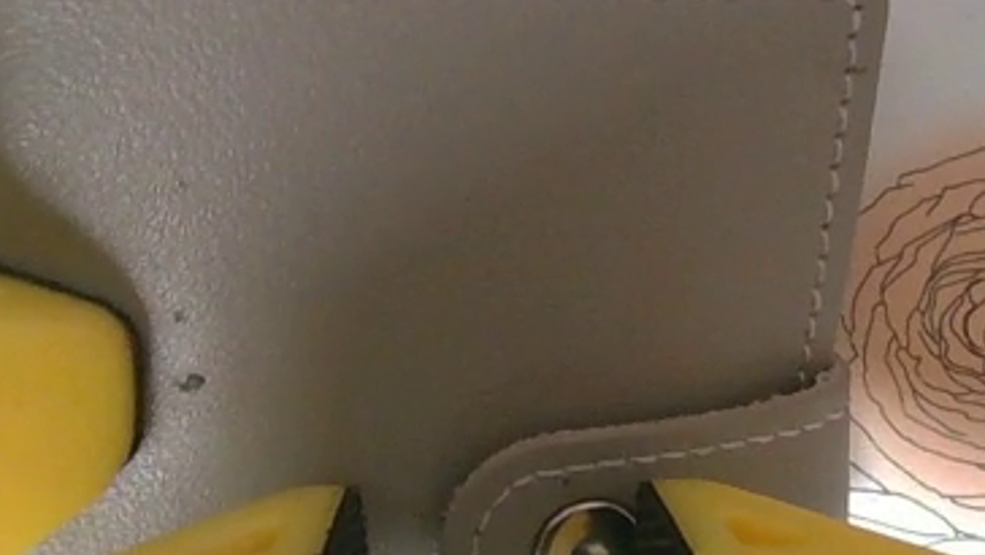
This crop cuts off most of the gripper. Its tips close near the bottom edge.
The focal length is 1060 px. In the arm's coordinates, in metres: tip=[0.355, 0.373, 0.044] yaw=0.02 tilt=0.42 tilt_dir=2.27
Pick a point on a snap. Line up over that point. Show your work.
Snap: at (572, 548)
Going straight down, the gripper lands at: (503, 529)
Error right in the image: about 0.007 m
Error up in the image: about -0.001 m
Image right, in the arm's axes = (cos(yaw), sin(yaw)) = (cos(0.02), sin(0.02)) = (1.000, 0.020)
Image up, in the arm's axes = (-sin(yaw), cos(yaw)) = (-0.020, 1.000)
Move = error right * image right + error up * image up = 0.007 * (1.000, 0.020) + (-0.001) * (-0.020, 1.000) = (0.007, -0.001) m
New position = tip + move = (0.355, 0.373) + (0.007, -0.001) = (0.362, 0.372) m
Length of the move = sqrt(0.007^2 + (-0.001)^2) = 0.007 m
Lined up before the move (within 0.02 m)? 0.007 < 0.02, so yes
